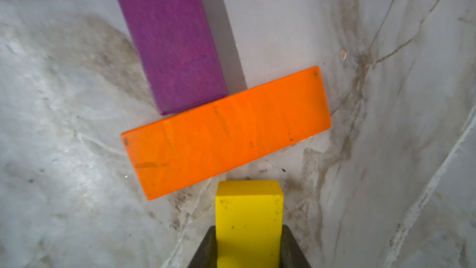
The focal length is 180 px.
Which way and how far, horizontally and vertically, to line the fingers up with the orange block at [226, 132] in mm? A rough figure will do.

left by 10; up by 52

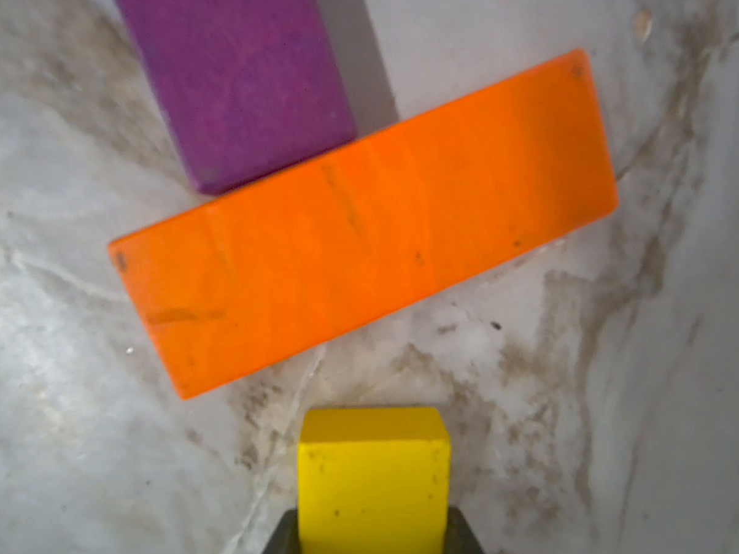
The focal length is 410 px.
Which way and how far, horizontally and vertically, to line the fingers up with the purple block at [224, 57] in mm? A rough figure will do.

left by 24; up by 90

